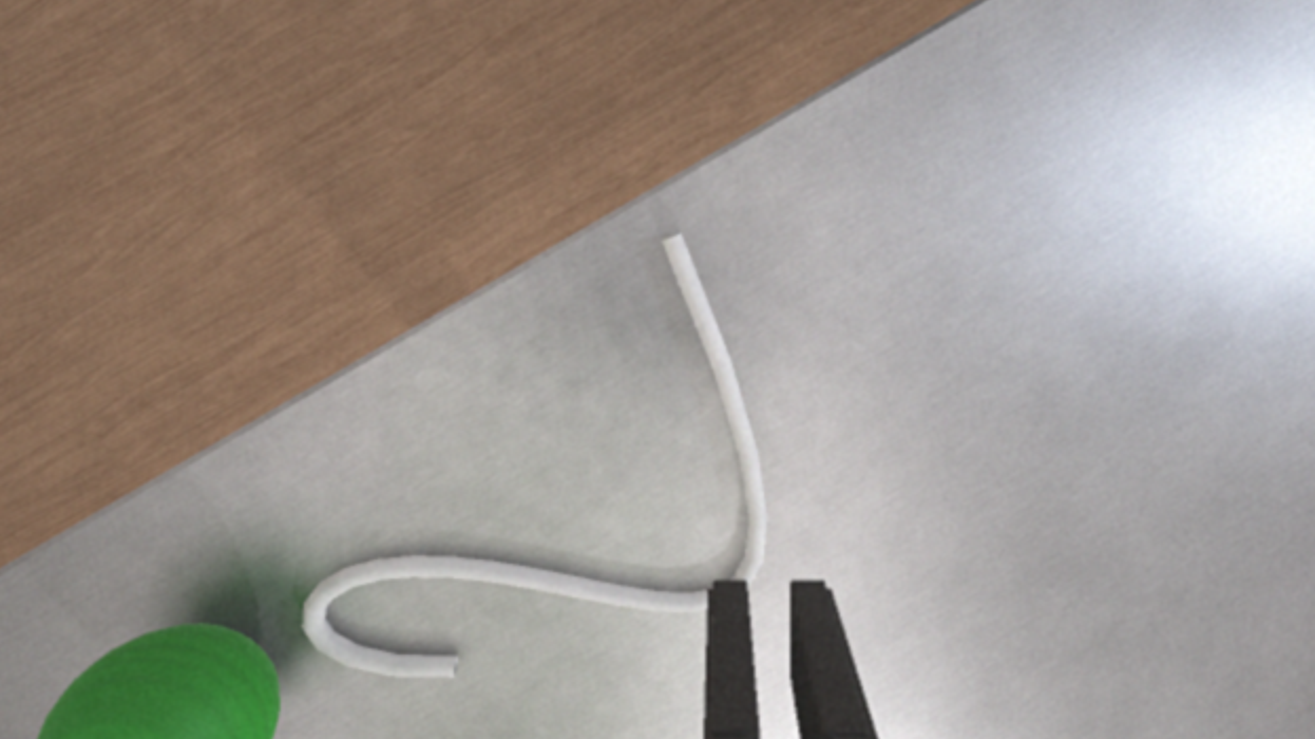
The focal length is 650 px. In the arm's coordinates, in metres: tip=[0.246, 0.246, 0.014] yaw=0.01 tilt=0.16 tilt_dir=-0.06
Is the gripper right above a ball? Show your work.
Ball: pixel (155, 737)
Spot straight below the gripper: (707, 471)
Gap right in the image ~ -0.155 m
Gap up in the image ~ -0.043 m
Image right, in the arm's axes = (cos(yaw), sin(yaw)) = (cos(0.01), sin(0.01)) = (1.000, 0.010)
Image up, in the arm's axes = (-sin(yaw), cos(yaw)) = (-0.010, 1.000)
Move = gap right * image right + gap up * image up = -0.155 * (1.000, 0.010) + (-0.043) * (-0.010, 1.000) = (-0.155, -0.045) m
New position = tip + move = (0.246, 0.246) + (-0.155, -0.045) = (0.091, 0.201) m
Distance to move = sqrt((-0.155)**2 + (-0.045)**2) = 0.161 m
Lined up (within 0.02 m)? 0.161 >= 0.02, so no
